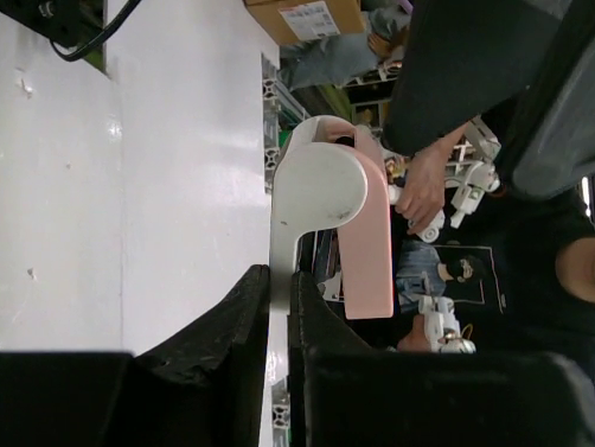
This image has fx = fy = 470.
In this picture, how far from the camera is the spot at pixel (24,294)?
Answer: It's about 30.6 cm away.
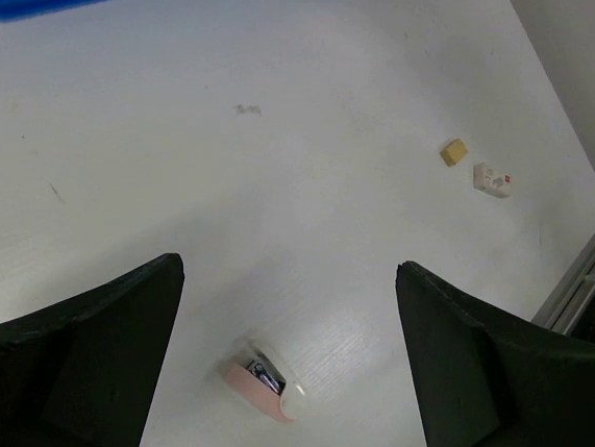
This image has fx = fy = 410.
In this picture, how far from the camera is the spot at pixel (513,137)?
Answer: It's about 58.2 cm away.
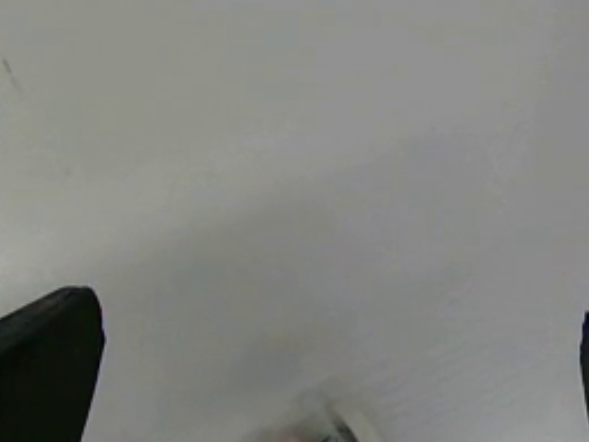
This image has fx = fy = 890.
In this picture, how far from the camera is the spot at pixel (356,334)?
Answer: It's about 38.1 cm away.
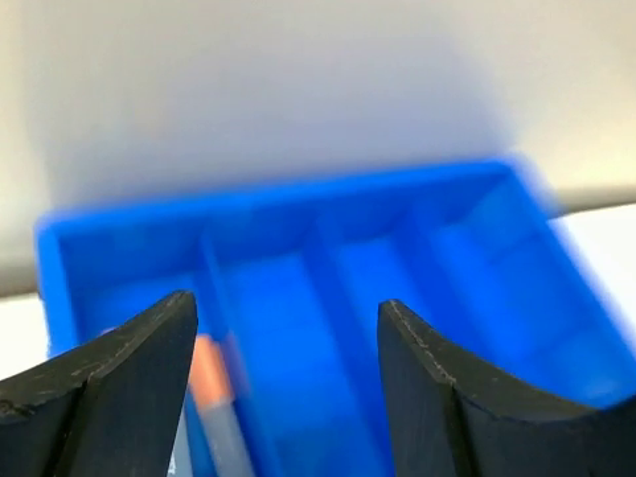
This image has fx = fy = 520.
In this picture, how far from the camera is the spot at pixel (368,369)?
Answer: It's about 32.7 cm away.
